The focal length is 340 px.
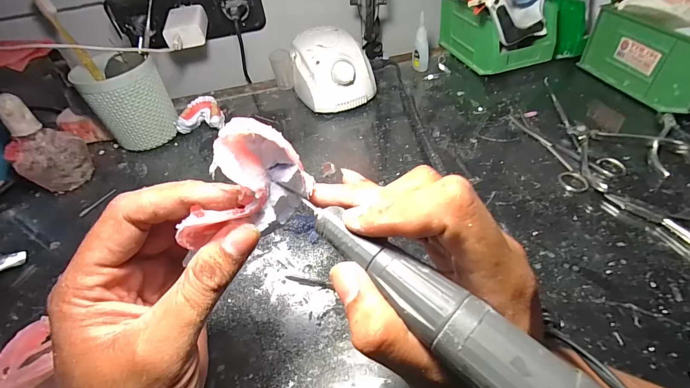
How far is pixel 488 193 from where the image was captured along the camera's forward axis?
14.46 inches

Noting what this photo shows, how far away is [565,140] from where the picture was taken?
41.9 centimetres

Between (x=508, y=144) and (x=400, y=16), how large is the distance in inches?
12.75

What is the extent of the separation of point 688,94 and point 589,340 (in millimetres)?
347

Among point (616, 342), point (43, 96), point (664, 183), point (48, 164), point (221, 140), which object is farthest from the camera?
point (43, 96)

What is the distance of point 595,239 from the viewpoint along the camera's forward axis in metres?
0.316

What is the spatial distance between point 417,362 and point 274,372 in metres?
0.170

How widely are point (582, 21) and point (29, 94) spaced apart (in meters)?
0.848

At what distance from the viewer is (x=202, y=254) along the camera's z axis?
154mm

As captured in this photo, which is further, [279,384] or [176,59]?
[176,59]

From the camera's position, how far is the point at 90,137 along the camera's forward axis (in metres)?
0.503

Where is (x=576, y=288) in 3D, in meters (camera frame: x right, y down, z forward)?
(0.192, 0.079, 0.283)

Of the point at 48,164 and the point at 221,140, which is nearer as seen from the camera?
the point at 221,140

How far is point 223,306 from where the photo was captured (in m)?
0.301

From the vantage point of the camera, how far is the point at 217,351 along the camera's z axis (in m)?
0.276

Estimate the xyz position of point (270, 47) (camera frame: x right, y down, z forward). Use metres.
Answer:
(-0.127, -0.250, 0.581)

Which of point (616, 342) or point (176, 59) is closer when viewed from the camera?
point (616, 342)

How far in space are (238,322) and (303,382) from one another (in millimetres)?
77

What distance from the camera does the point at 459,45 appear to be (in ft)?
1.907

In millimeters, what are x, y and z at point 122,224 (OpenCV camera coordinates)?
(-95, 13, 146)

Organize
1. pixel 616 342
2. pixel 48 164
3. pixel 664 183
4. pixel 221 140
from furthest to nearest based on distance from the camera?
pixel 48 164 → pixel 664 183 → pixel 616 342 → pixel 221 140

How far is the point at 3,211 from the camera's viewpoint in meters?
0.435

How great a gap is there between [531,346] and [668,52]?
1.605 ft
